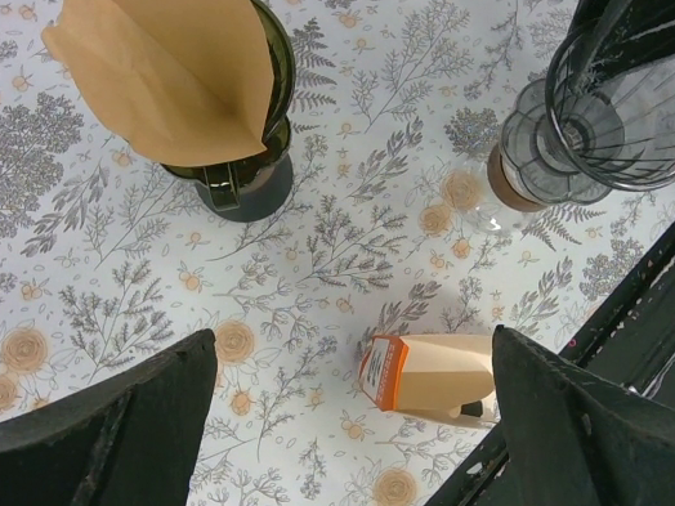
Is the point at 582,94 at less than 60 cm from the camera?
Yes
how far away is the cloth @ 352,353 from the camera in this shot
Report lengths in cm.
About 46.8 cm
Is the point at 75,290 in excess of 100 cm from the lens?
No
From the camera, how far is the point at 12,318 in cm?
About 45.6 cm
